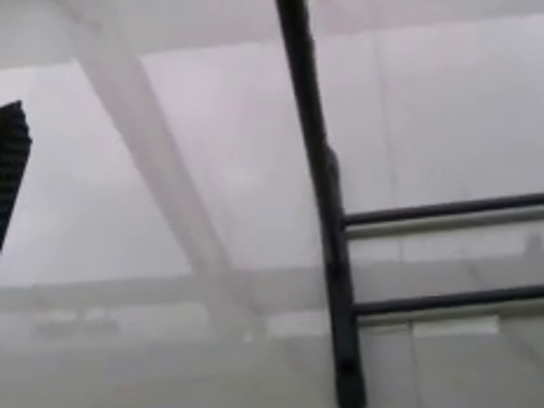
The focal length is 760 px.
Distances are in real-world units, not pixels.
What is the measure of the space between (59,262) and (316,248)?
0.391 m

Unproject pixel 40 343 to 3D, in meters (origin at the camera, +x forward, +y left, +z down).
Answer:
(1.113, 0.334, 0.202)

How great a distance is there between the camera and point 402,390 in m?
1.043

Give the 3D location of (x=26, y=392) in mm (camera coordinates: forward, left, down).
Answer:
(1080, 343, 263)

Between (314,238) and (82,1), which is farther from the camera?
(82,1)

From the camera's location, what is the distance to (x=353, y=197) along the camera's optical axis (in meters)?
1.180

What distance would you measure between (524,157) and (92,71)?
73.5cm

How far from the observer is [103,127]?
1272mm

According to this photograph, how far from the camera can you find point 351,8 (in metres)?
1.340

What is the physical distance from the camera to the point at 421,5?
1328mm

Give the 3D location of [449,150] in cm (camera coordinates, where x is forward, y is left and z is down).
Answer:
(120.0, -27.6, -8.5)

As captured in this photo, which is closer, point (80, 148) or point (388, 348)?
point (388, 348)

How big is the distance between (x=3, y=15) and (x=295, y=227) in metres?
0.707

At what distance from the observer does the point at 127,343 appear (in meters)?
1.103

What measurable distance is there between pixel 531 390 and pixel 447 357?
11.3 centimetres

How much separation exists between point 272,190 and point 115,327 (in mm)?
312

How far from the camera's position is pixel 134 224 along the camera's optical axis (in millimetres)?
1187

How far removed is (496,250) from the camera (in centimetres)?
112.1

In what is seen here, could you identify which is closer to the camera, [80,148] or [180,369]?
[180,369]

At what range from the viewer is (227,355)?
1.082 meters

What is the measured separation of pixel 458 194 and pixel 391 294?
0.629 ft
